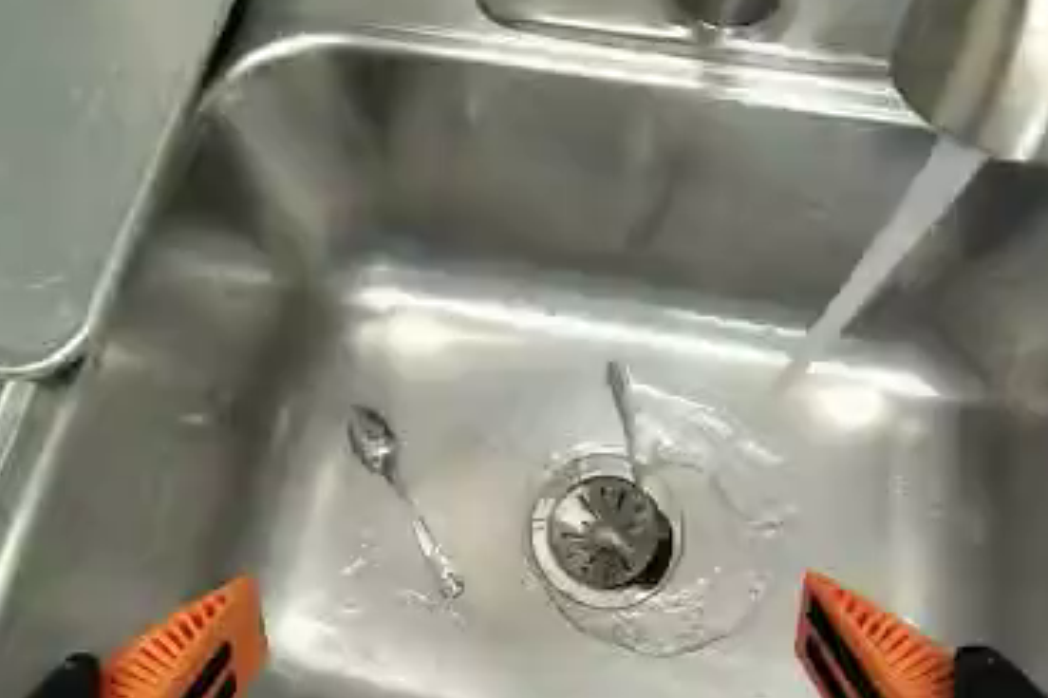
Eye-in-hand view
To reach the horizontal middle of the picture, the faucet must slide left.
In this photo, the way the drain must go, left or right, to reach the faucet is right.
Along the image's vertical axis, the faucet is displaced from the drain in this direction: up.
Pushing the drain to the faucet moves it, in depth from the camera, closer
